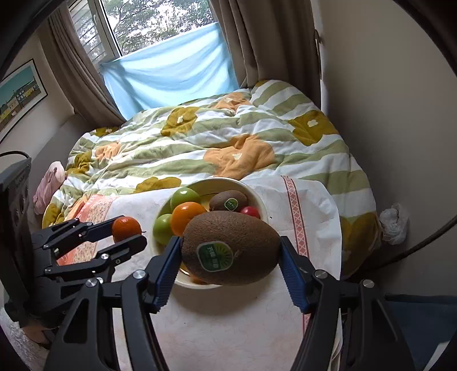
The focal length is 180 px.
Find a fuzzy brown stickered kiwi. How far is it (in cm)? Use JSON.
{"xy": [231, 250], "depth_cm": 9.2}
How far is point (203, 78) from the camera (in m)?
1.185
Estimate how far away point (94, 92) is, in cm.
98.0
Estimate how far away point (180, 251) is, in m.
0.109
